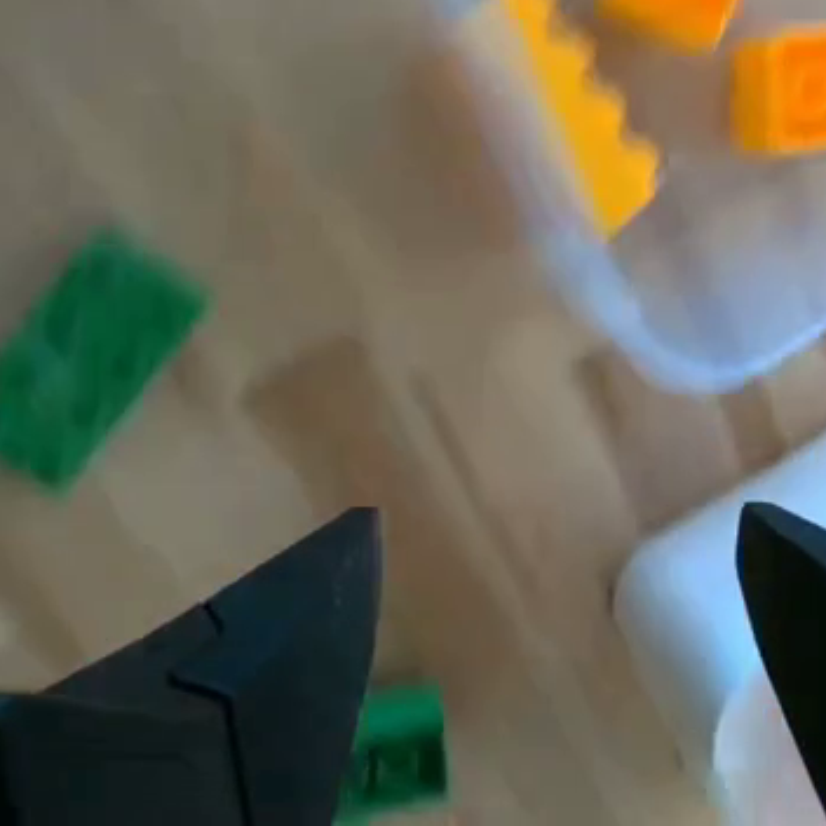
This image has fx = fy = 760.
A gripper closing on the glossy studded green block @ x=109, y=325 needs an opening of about 3 centimetres.
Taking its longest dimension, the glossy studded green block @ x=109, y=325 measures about 6 centimetres.
